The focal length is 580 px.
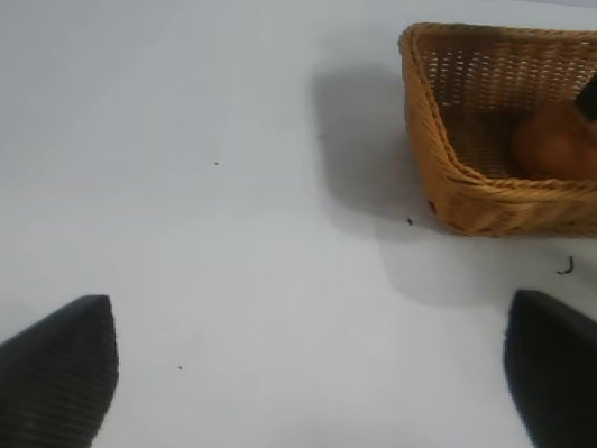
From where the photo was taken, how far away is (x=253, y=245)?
437 millimetres

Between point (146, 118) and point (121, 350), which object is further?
point (146, 118)

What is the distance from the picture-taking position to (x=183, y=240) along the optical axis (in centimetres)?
43.3

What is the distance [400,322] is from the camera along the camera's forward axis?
0.409m

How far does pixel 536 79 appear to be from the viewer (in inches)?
20.71

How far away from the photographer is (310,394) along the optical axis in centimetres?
37.0

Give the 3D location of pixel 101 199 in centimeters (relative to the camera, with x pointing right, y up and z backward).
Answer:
(-15.0, 1.9, -45.0)

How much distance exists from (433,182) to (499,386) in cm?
14.7

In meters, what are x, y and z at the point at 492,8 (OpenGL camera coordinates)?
(0.229, 0.256, -0.679)

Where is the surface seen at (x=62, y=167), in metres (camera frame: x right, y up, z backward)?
(-0.186, 0.044, -0.465)

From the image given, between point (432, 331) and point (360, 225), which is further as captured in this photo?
point (360, 225)

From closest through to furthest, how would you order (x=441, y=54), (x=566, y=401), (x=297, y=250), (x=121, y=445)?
(x=566, y=401)
(x=121, y=445)
(x=297, y=250)
(x=441, y=54)

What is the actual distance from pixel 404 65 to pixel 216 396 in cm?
29.1

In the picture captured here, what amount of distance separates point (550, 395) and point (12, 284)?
37.6cm

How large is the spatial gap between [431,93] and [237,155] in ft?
0.553

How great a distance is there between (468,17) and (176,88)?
0.351 meters

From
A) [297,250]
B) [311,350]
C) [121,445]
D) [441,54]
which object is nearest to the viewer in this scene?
[121,445]

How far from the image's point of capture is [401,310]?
1.362ft

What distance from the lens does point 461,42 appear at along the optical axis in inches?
19.23

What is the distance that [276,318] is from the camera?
401mm

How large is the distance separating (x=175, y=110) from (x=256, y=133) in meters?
0.075

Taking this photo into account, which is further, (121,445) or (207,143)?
(207,143)

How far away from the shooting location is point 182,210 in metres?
0.451
